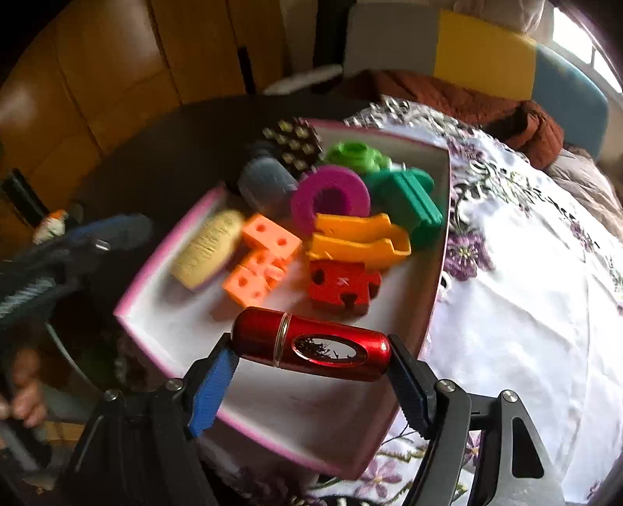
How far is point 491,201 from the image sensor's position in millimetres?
202

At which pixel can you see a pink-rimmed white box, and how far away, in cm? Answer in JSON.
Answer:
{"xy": [168, 249], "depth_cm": 16.7}

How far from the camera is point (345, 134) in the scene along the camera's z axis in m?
0.252

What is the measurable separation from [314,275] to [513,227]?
0.219 meters

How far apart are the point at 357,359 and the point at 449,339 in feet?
0.272

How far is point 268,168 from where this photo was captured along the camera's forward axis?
0.176m

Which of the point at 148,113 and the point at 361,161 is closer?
the point at 361,161

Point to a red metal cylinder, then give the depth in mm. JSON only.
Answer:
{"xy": [311, 343], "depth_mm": 97}

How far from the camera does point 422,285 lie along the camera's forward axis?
0.500 feet

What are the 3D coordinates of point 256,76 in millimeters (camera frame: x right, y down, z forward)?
(-277, -1016, 908)

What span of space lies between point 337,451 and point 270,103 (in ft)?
1.825

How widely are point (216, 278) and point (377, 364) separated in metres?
0.135

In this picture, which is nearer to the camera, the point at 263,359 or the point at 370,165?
the point at 263,359

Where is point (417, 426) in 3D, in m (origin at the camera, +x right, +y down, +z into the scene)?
(0.037, 0.053, 0.064)

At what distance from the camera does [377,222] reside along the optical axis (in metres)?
0.157

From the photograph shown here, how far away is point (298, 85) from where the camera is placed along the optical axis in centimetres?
61.0

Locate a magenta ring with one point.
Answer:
(331, 194)

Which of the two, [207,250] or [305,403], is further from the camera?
[207,250]

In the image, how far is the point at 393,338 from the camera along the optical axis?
0.104 meters

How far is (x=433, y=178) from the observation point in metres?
0.218
